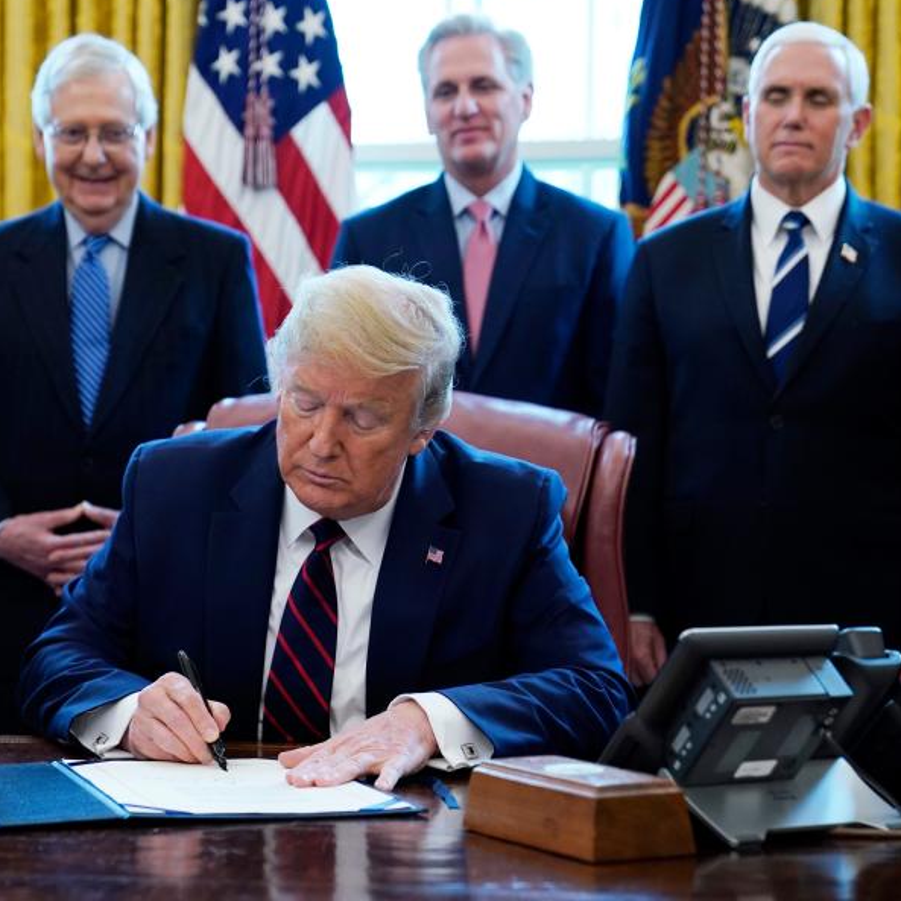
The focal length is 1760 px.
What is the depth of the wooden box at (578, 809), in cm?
187.6
